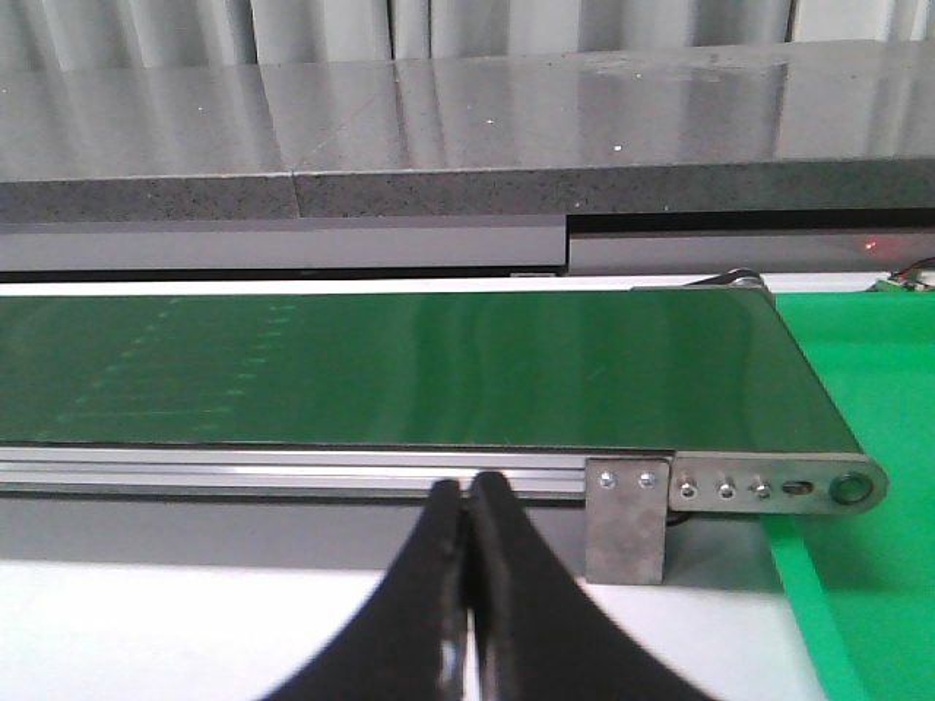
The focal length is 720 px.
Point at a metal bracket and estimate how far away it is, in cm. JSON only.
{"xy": [624, 488], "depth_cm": 29.8}
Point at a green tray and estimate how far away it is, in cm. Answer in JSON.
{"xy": [858, 573], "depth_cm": 31.8}
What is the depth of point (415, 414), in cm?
32.5
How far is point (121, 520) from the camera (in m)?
0.380
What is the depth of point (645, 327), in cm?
38.4
